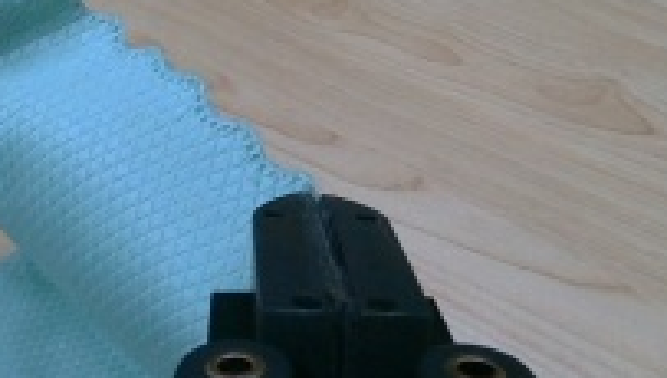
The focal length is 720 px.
Query: From where this photo was taken, how far away is the cloth at [103, 198]? A rough figure will do.
Result: 13 cm
Query: Distance from camera: which is greater, the surface at [198, 133] or the surface at [579, 4]?
Result: The surface at [579, 4]
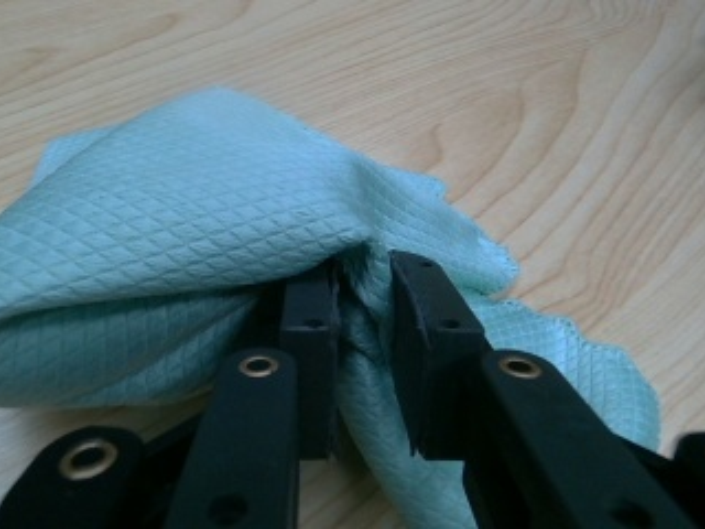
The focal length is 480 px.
Query: From where this photo was taken, how far away is the cloth at [177, 241]? A rough figure will do.
Result: 7 cm
Query: Distance from camera: which is greater, the surface at [554, 104] or the surface at [243, 270]?
Result: The surface at [554, 104]
